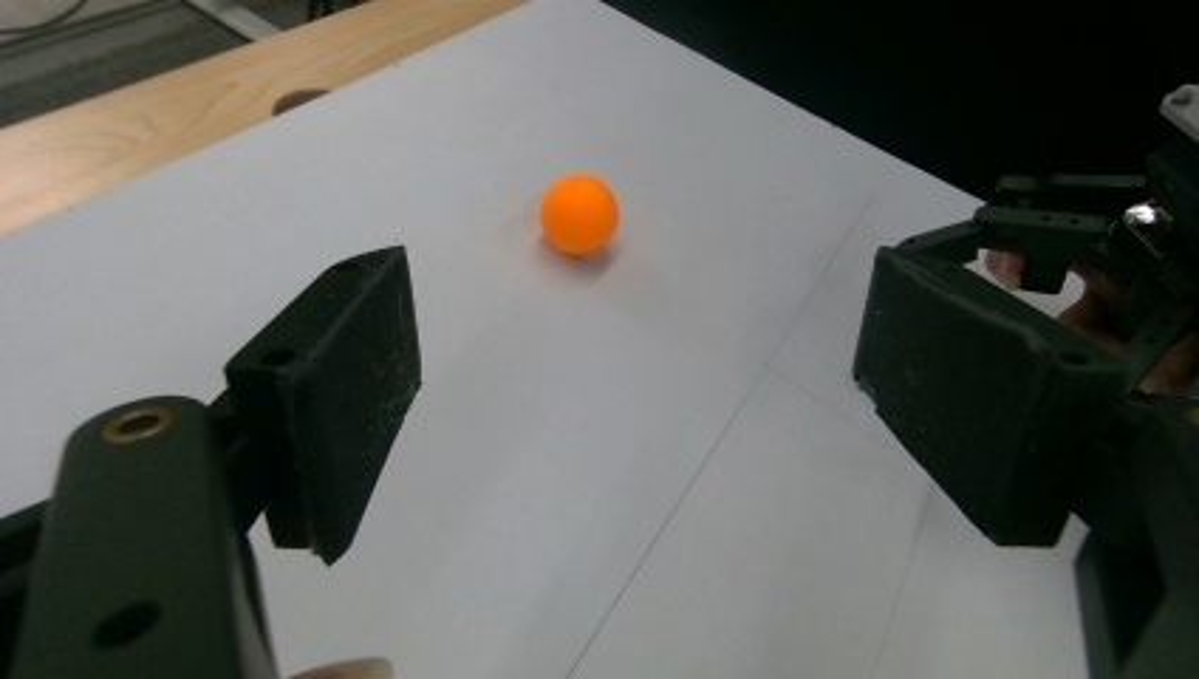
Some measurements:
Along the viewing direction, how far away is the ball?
around 29.7 cm
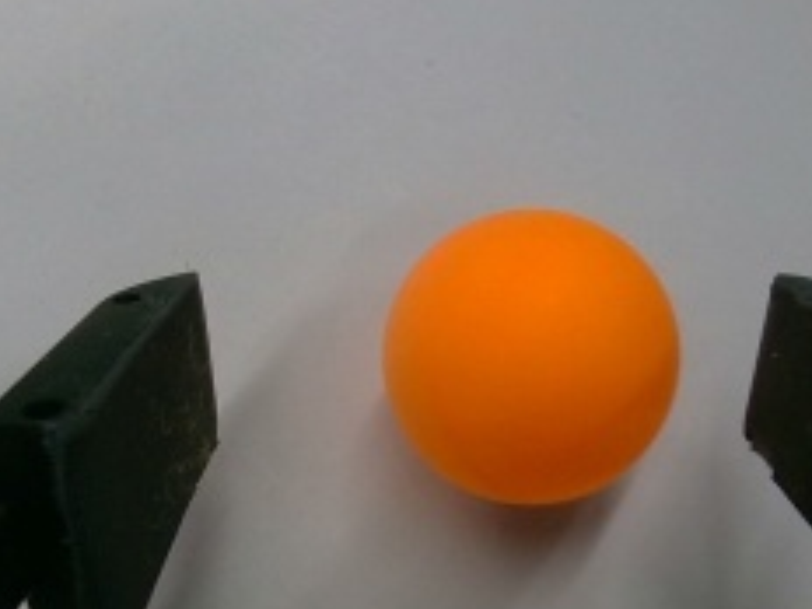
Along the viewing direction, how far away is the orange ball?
around 8.8 cm
